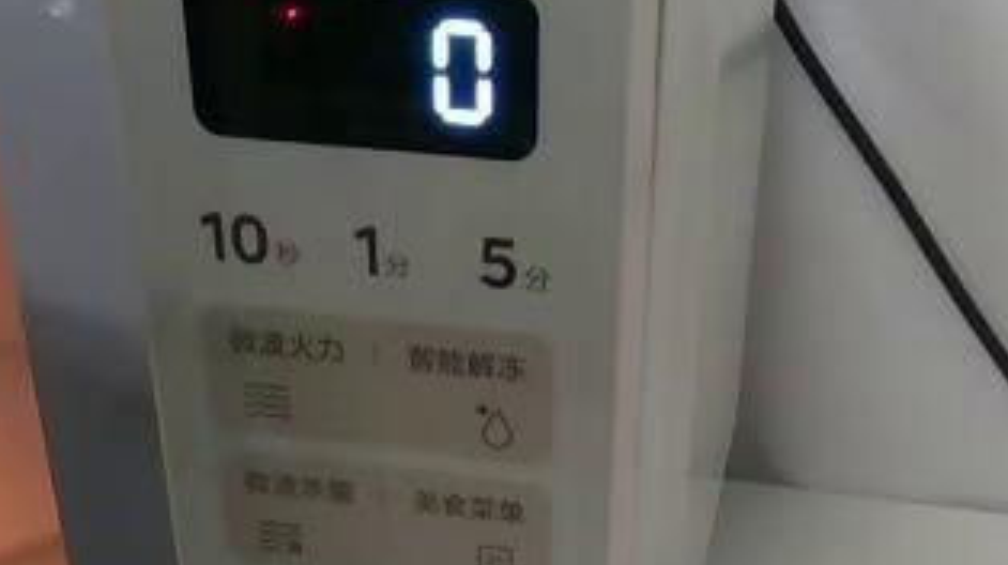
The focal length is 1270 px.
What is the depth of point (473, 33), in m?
0.179
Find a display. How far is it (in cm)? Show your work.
Pixel: (303, 59)
Edge pixels: (188, 49), (534, 77)
Size in the image = √((534 - 188)² + (77 - 49)²) = 347 px
Physical size ≈ 5.2 cm
Depth = focal length × physical size / size in the image = 1270 × 5.2 / 347 = 19.0 cm
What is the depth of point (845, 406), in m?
0.521
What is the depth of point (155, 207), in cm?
19.7
